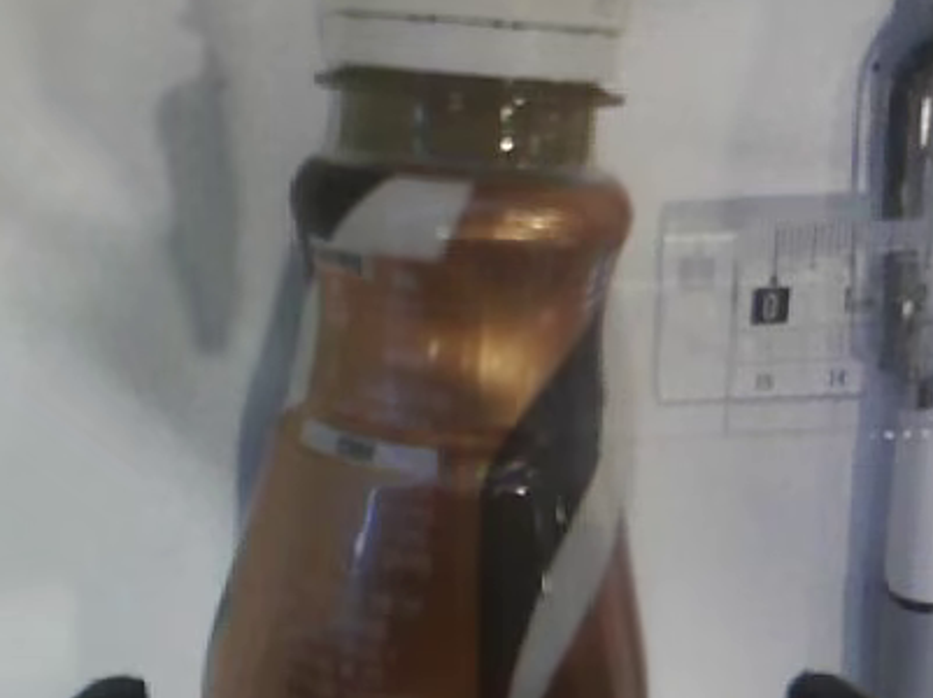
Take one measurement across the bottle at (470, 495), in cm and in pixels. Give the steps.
True size ~ 4.3 cm
Edges: (257, 495), (622, 495)
Size in the image = 622 - 257 = 365 px
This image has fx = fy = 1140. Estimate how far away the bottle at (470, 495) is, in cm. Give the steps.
Distance from the camera = focal length * true size / size in the image = 1140 * 4.3 / 365 = 13.4 cm
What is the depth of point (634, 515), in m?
0.174
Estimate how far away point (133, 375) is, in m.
0.163
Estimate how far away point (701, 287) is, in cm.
16.1
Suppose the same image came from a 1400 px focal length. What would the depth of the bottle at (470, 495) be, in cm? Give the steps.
Distance from the camera = focal length * true size / size in the image = 1400 * 4.3 / 365 = 16.5 cm
